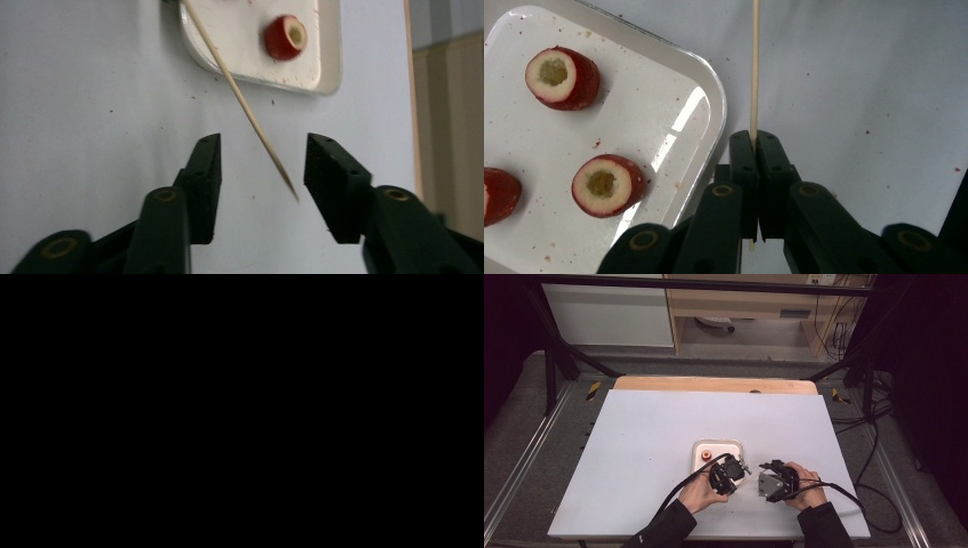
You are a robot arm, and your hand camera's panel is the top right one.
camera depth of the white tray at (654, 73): 0.14 m
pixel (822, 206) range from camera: 0.06 m
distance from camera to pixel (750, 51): 0.14 m
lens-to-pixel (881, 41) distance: 0.14 m
